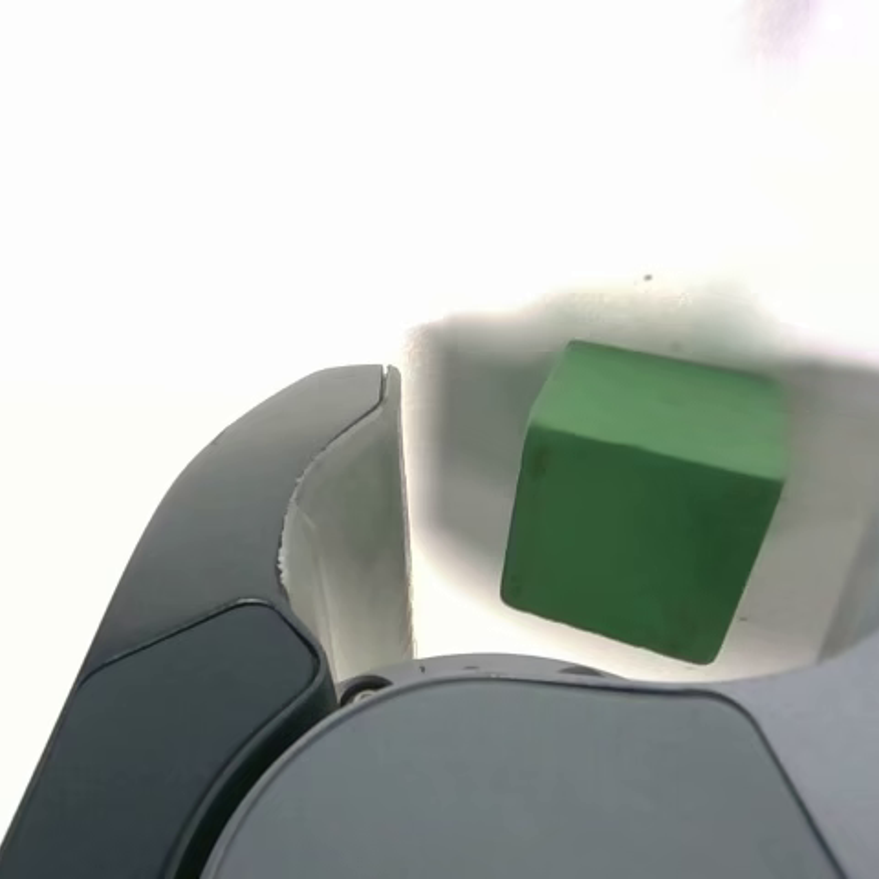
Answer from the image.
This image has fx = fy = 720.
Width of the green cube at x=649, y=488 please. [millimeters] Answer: 39
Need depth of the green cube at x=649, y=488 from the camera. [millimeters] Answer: 114
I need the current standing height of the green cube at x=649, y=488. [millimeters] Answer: 35
